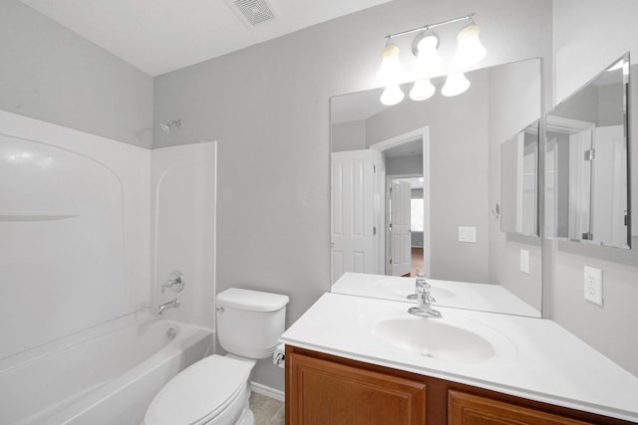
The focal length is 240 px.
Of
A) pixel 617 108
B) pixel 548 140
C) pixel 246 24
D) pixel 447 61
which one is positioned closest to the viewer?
pixel 617 108

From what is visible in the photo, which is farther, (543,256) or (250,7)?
(250,7)

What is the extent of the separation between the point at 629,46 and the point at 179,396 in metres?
2.07

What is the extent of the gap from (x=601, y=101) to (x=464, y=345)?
3.27 ft

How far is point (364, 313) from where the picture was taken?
1137 mm

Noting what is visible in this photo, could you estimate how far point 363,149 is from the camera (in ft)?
4.52

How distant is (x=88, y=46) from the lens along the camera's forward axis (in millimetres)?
1626

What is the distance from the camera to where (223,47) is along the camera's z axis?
1.68 metres

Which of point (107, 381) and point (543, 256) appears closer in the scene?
point (543, 256)

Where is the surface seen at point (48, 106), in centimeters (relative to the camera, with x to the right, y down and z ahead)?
(-166, -66, 145)

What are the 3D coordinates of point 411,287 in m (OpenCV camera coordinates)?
(0.49, 0.40, 1.26)

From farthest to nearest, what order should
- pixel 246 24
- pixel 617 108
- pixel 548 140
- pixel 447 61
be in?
1. pixel 246 24
2. pixel 447 61
3. pixel 548 140
4. pixel 617 108

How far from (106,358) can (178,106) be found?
1.89 m

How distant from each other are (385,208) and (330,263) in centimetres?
46

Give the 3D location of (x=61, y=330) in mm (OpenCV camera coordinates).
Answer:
(-1599, 736, 1468)

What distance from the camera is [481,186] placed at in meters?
1.13

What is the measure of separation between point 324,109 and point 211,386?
5.23 feet

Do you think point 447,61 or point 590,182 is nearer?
point 590,182

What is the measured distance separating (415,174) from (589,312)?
32.2 inches

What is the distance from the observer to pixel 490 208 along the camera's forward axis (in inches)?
44.1

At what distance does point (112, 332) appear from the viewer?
64.6 inches

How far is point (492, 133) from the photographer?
3.67ft

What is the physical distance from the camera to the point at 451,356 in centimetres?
102
